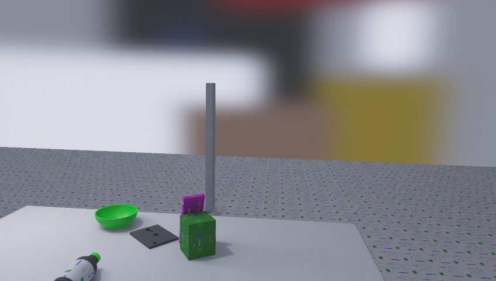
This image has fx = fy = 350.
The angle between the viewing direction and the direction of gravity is 80°.
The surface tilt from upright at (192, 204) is 16°.
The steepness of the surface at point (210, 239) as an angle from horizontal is 90°.
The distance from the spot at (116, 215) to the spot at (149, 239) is 23.4 centimetres.
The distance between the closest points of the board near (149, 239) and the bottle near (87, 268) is 15.0 centimetres.
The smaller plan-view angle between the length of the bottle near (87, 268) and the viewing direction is 3°.
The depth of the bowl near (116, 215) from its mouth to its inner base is 4.6 centimetres.
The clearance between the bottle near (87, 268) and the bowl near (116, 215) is 21.2 centimetres.
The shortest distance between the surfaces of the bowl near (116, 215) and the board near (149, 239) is 4.1 centimetres.
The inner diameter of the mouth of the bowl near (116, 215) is 13.1 centimetres.
